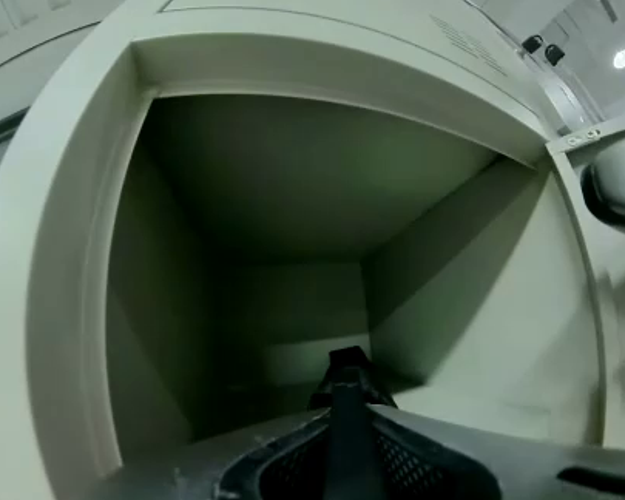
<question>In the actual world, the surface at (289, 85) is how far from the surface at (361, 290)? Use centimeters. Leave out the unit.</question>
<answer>43.3</answer>
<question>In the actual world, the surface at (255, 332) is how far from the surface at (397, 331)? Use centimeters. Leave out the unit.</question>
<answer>26.3</answer>
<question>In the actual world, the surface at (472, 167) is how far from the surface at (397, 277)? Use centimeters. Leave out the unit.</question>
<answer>20.6</answer>
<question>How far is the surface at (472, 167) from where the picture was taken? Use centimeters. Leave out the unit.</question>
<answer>20.0</answer>
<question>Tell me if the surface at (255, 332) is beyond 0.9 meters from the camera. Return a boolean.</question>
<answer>false</answer>
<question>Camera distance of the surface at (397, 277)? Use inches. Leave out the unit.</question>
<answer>14.1</answer>
